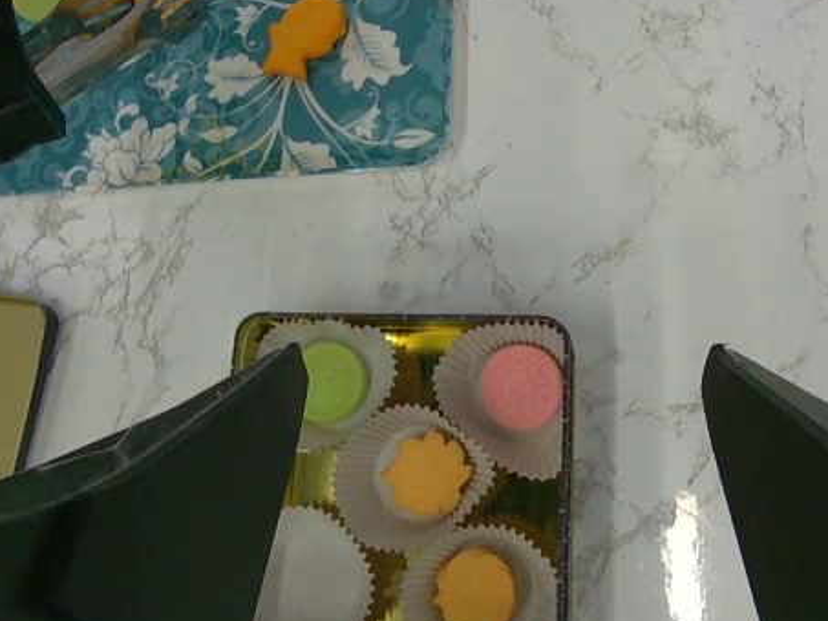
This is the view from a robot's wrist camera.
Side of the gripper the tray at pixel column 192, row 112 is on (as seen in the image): left
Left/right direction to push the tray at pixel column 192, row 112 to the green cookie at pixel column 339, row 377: right.
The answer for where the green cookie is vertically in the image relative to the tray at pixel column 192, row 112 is down.
